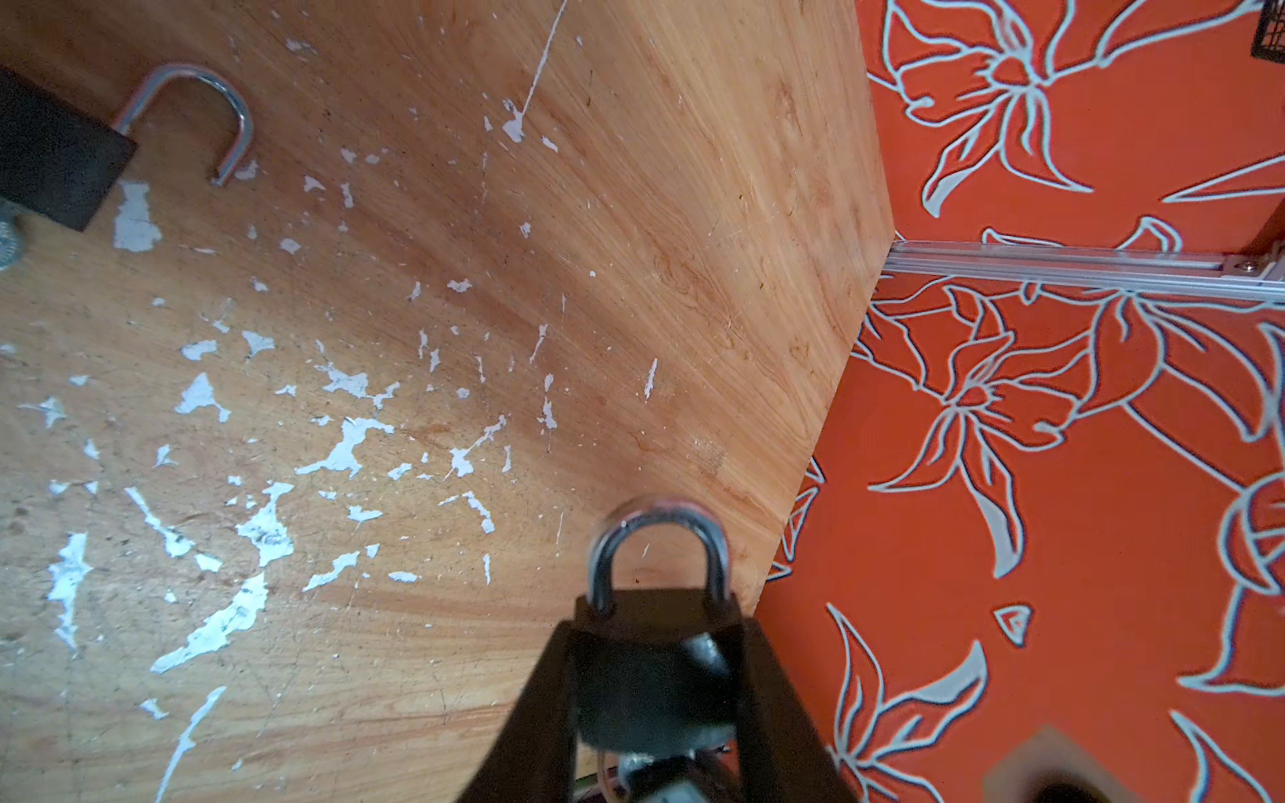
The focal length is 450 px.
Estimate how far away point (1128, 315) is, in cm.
56.7
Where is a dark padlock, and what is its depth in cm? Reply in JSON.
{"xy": [658, 640], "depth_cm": 8.2}
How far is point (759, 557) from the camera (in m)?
0.565
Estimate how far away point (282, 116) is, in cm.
15.7
